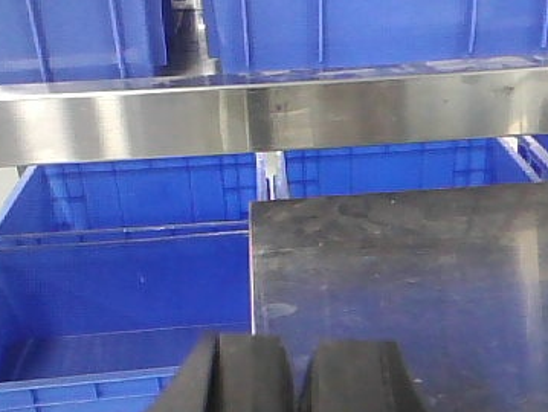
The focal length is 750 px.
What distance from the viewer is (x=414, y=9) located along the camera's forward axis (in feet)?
2.129

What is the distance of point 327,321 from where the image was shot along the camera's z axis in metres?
0.479

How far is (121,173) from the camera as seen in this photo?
4.801ft

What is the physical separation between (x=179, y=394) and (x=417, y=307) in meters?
0.409

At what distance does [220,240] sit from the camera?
1.143m

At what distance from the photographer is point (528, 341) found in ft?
1.483

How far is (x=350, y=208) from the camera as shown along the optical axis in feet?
2.035

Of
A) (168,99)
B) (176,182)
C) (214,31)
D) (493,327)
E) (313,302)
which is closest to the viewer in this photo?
(493,327)

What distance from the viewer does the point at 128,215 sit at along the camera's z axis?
1.506 meters

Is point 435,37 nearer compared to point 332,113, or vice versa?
point 332,113

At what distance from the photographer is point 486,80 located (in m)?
0.604

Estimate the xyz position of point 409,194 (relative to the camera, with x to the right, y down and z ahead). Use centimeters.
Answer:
(11.4, -0.9, 63.1)

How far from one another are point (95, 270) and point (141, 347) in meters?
0.139

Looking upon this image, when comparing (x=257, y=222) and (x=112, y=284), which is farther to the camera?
(x=112, y=284)

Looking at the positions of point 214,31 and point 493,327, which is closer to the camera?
point 493,327

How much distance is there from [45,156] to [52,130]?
2.4cm

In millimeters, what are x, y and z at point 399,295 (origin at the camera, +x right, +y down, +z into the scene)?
(84, 60, 502)

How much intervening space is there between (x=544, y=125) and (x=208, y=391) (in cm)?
58.2

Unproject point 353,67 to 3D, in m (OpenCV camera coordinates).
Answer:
(0.068, -0.119, 0.653)

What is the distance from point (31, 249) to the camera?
113.2 cm

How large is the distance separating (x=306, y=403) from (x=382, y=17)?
1.936 ft

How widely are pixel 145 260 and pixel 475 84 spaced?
2.219 ft

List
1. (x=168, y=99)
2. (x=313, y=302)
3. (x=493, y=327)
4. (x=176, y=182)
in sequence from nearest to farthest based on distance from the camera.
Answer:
(x=493, y=327)
(x=313, y=302)
(x=168, y=99)
(x=176, y=182)
